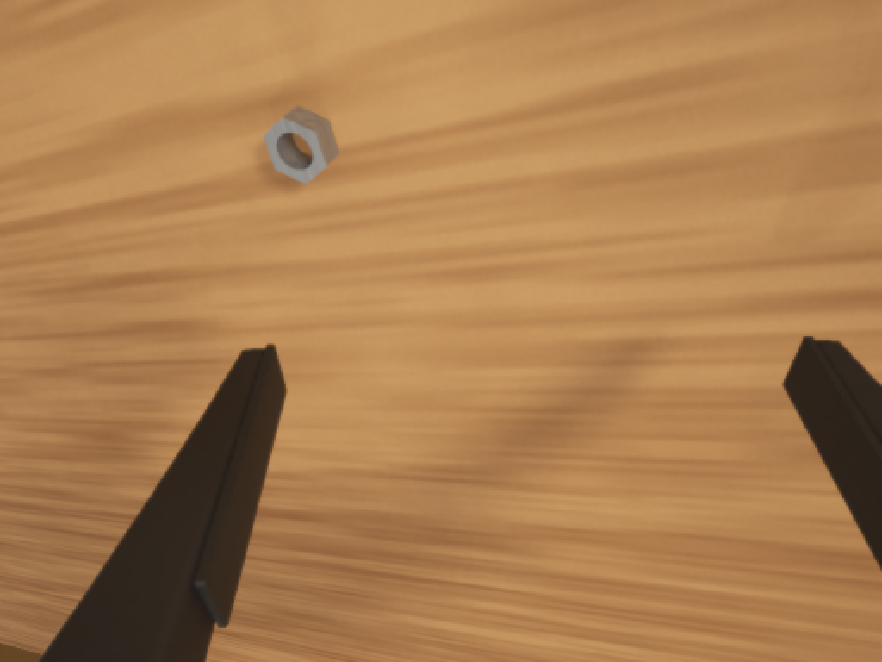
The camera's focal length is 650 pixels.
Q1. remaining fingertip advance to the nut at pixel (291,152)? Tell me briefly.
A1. Around 39 mm forward.

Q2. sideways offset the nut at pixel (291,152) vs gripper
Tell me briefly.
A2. Something like 36 mm to the left.

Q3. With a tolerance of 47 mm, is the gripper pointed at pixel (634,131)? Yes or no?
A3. yes

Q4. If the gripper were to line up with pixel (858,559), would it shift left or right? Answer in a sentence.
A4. That's right.

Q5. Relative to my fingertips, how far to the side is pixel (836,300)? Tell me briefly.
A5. Roughly 45 mm to the right for pixel (836,300).

